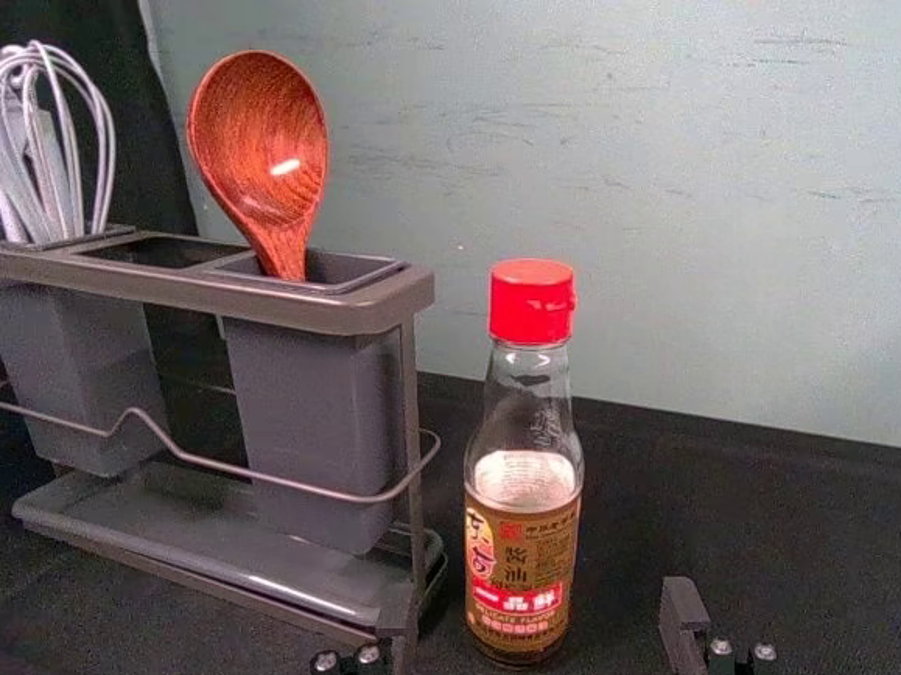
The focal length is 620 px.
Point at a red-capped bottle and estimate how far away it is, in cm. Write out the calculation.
Pixel: (523, 462)
Opposite edges: (466, 461), (582, 461)
Size in pixels = 582 − 466 = 116 px
True size ≈ 4.5 cm
Depth = focal length × true size ÷ size in pixels = 620 × 4.5 ÷ 116 = 24.1 cm
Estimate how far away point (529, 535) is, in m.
0.23
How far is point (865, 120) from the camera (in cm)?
62.5
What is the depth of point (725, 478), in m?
0.40
